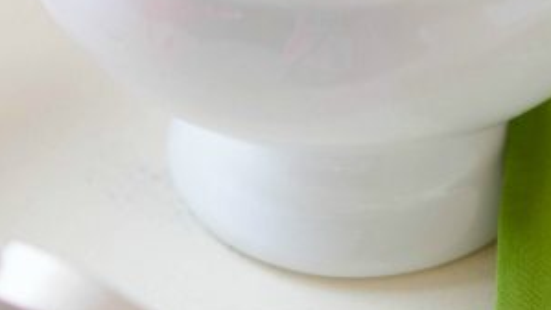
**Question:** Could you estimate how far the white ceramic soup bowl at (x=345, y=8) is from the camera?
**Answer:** about 35.8cm

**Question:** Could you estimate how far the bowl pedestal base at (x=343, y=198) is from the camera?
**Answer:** about 41.8cm

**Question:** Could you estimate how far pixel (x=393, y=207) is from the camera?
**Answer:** about 42.0cm

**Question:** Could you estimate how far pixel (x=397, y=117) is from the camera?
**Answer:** about 37.5cm

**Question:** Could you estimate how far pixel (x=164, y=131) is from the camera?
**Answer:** about 45.4cm

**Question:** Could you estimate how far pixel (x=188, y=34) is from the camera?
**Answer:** about 36.5cm

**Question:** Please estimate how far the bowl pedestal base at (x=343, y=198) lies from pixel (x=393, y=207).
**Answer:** about 1.0cm

